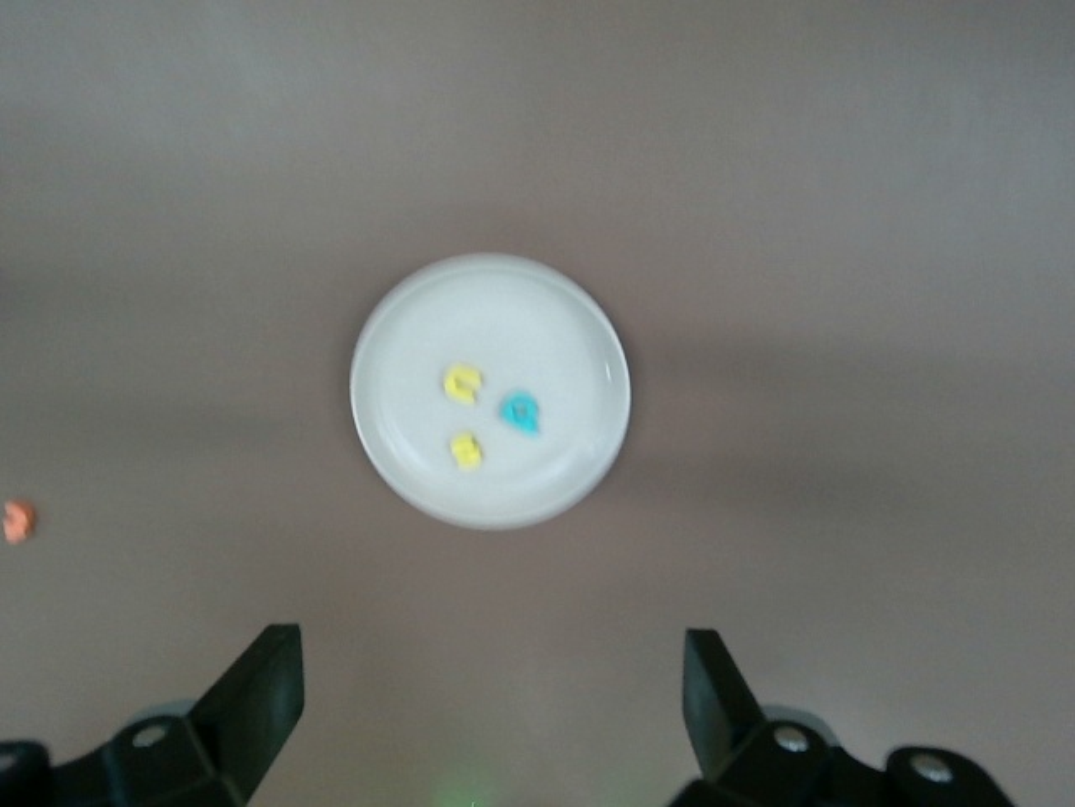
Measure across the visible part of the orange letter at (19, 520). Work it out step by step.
Physical size ~ 3.6 cm
Edges: (19, 500), (19, 543)
Size in the image = 543 - 500 = 43 px
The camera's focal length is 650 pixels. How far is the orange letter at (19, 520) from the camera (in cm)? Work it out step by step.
Distance = focal length * physical size / size in the image = 650 * 3.6 / 43 = 54.4 cm
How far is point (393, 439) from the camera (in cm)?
49.1
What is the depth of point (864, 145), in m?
0.436
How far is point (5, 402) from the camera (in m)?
0.488
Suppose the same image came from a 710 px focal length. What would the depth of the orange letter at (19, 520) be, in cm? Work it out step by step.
Distance = focal length * physical size / size in the image = 710 * 3.6 / 43 = 59.4 cm
